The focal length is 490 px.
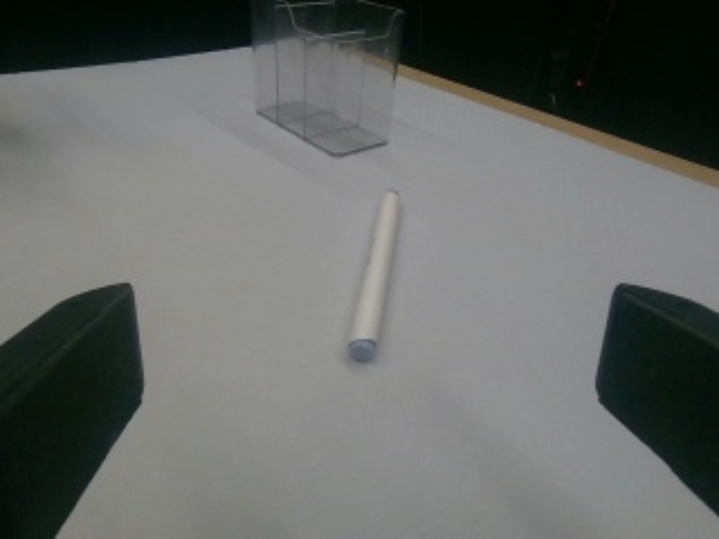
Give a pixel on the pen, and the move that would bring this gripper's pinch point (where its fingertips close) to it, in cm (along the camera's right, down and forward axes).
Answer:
[376, 272], offset (0.9, -0.5, 13.3)

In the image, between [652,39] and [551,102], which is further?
[551,102]

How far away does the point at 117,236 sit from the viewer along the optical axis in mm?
270

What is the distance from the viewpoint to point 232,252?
26.8 cm

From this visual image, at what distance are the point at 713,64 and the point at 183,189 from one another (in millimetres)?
1870

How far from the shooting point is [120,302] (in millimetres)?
80

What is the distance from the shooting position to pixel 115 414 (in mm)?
79

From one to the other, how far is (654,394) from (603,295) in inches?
7.81

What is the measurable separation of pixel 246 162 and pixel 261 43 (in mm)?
114

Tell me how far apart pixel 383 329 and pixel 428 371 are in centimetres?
3.1

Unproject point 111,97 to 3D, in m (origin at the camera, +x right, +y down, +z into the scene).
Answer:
(-0.246, -0.171, 0.462)

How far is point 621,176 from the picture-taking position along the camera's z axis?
0.391 metres

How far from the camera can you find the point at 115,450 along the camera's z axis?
16.4cm

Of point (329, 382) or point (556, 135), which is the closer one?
point (329, 382)

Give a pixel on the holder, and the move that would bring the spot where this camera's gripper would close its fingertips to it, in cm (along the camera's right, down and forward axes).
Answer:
(324,70), offset (-2.5, -15.3, 24.6)

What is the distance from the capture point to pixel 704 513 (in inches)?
6.72

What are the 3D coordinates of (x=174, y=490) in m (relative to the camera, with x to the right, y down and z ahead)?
(-0.061, 0.073, 0.155)

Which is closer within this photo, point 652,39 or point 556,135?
point 556,135

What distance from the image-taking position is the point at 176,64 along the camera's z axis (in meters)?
0.575
